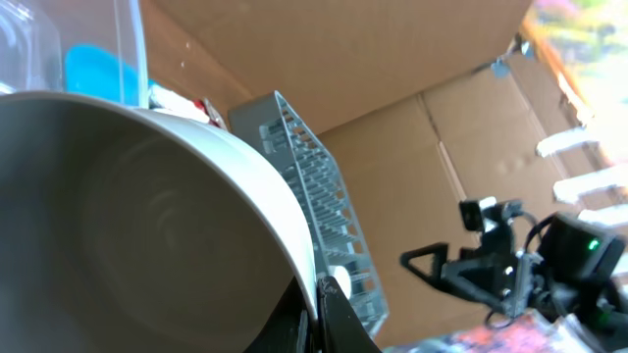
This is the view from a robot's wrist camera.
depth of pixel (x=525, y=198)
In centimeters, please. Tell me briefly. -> 102.3 cm, roughly.
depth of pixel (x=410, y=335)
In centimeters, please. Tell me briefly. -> 101.4 cm, roughly.
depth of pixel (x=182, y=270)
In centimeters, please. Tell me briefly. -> 13.3 cm, roughly.
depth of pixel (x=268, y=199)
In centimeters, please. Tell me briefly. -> 8.2 cm, roughly.
